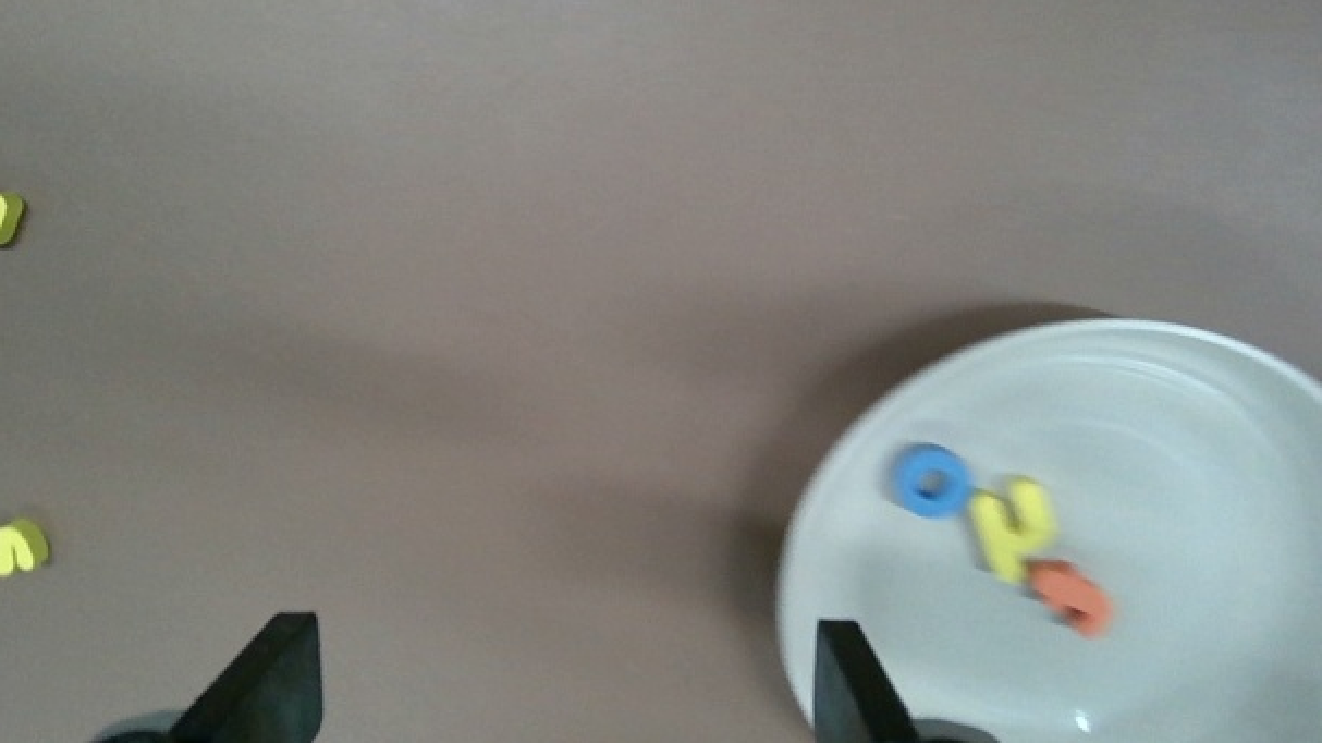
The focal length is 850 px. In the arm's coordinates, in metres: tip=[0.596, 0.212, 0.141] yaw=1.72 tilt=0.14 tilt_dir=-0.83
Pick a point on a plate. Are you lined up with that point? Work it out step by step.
Plate: pixel (1170, 436)
Spot straight below the gripper: (644, 415)
Gap right in the picture ≈ 0.177 m
Gap up in the picture ≈ -0.001 m
Picture right, in the arm's axes = (cos(yaw), sin(yaw)) = (cos(1.72), sin(1.72)) = (-0.149, 0.989)
Picture up, in the arm's axes = (-sin(yaw), cos(yaw)) = (-0.989, -0.149)
Move = gap right × picture right + gap up × picture up = 0.177 × (-0.149, 0.989) + (-0.001) × (-0.989, -0.149) = (-0.025, 0.175) m
New position = tip + move = (0.596, 0.212) + (-0.025, 0.175) = (0.571, 0.387) m
Length of the move = √((-0.025)² + 0.175²) = 0.177 m
Lined up (within 0.02 m)? 0.177 ≥ 0.02, so no
